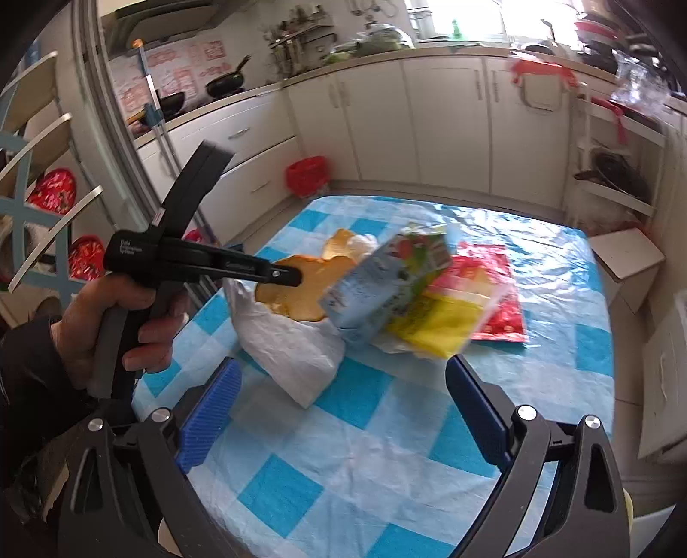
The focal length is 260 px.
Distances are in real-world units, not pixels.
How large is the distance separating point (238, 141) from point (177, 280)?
1.314 meters

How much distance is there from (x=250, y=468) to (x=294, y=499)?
48 millimetres

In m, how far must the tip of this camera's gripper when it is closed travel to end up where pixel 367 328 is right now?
0.104

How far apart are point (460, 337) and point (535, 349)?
9.3 cm

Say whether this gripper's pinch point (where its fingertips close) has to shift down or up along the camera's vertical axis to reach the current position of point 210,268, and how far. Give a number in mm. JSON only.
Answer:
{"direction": "up", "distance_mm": 50}

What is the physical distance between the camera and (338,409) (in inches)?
8.14

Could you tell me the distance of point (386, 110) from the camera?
1.054 m

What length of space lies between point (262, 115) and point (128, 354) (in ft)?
4.839

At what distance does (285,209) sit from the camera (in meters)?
1.542

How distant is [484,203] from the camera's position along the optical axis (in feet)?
3.675

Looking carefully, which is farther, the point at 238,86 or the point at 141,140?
the point at 238,86

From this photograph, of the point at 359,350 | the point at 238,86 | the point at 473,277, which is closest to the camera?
the point at 473,277

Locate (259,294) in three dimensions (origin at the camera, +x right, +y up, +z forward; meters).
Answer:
(-0.083, -0.007, 0.252)

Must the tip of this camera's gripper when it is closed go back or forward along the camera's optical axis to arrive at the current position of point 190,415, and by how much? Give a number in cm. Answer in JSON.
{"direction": "back", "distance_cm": 6.0}

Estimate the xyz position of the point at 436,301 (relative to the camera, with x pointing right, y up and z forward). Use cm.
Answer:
(8.3, -1.2, 22.4)

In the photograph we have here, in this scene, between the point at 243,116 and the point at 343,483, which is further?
the point at 243,116

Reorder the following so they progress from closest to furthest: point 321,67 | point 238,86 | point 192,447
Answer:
point 192,447, point 321,67, point 238,86

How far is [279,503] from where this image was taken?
0.149m

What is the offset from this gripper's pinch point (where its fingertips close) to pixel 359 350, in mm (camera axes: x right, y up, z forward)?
(14, -23, 119)

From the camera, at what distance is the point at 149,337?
0.512 feet

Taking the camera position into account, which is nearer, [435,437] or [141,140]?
[435,437]

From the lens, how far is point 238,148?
115.6 cm

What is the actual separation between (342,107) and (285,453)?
4.767 feet

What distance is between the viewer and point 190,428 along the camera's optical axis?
0.065m

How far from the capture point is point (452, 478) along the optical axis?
0.141 metres

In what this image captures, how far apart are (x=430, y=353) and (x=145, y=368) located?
231mm

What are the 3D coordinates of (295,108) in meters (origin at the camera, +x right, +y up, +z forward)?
(-0.287, 1.063, 1.287)
